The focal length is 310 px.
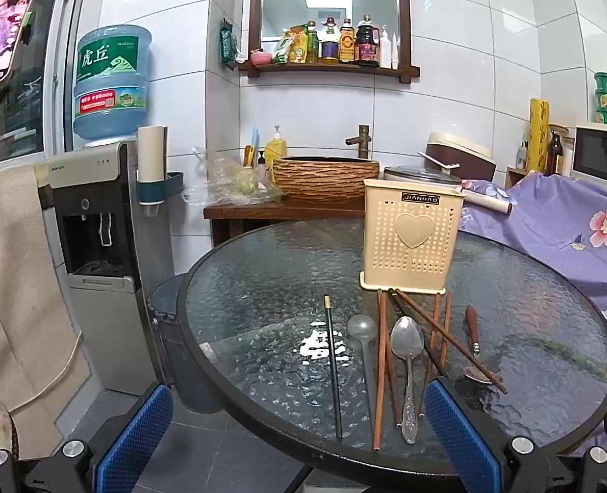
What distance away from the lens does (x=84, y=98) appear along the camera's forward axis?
704 mm

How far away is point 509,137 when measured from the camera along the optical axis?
1234 mm

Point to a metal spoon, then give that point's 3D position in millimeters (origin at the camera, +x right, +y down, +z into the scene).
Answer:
(406,352), at (109, 109, 303)

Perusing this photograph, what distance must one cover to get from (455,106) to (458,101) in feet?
0.106

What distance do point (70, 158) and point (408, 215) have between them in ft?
3.066

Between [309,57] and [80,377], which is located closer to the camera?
[80,377]

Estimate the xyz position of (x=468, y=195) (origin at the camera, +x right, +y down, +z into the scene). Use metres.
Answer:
(0.537, -0.185, 0.922)

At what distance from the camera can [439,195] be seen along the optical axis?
39.3cm

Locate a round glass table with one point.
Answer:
(250, 275)

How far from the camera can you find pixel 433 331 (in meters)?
0.343

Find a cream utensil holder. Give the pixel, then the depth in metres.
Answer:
(411, 234), 0.418 metres

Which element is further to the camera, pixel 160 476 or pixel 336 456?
pixel 160 476

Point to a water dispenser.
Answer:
(97, 234)

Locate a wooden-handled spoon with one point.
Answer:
[473,341]

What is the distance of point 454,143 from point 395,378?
1106 mm

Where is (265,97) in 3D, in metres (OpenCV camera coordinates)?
(-0.167, -0.681, 1.300)

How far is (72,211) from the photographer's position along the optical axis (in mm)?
797

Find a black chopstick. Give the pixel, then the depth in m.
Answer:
(333, 362), 0.298 m

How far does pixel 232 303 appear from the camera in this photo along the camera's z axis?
41.5 cm

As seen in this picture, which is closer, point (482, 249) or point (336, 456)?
point (336, 456)

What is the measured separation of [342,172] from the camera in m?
0.968

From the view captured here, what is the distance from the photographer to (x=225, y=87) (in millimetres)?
1116

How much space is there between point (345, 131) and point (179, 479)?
1485 millimetres
